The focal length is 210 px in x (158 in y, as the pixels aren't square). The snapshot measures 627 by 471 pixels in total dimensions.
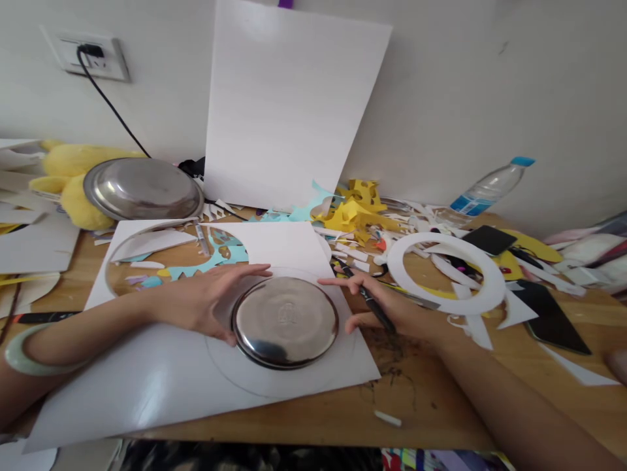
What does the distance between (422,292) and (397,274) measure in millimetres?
51

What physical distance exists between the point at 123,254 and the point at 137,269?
45mm

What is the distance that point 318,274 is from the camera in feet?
1.105

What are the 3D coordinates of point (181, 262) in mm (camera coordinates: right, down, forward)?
(-214, 58, 308)

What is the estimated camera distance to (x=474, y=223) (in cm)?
68.9

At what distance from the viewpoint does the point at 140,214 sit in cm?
31.4

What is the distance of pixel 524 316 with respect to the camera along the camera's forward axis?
384mm

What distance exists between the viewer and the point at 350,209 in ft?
1.434

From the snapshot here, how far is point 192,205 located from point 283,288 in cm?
28.9

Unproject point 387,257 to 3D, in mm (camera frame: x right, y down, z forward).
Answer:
(130, 51, 399)

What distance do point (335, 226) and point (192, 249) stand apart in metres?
0.275

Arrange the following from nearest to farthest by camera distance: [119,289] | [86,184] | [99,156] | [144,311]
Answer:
1. [144,311]
2. [119,289]
3. [86,184]
4. [99,156]

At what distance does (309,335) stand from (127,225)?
0.337m

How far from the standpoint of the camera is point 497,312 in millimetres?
388

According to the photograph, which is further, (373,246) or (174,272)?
(373,246)

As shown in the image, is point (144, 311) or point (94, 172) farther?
point (94, 172)

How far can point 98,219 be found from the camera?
0.279 m

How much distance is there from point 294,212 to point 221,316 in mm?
276

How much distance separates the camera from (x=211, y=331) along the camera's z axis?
0.198 meters

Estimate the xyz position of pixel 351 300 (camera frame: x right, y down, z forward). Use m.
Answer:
(0.052, 0.124, 0.314)

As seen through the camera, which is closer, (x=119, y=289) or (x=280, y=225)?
(x=119, y=289)

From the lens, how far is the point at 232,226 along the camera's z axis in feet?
1.200

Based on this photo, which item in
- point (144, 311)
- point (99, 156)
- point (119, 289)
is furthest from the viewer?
point (99, 156)
